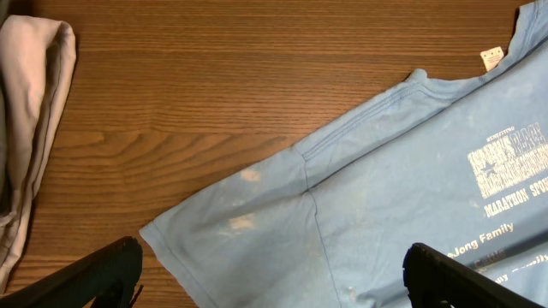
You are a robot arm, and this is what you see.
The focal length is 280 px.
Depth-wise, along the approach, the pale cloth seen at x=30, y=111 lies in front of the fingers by 0.169 metres.
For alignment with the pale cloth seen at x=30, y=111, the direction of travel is left.
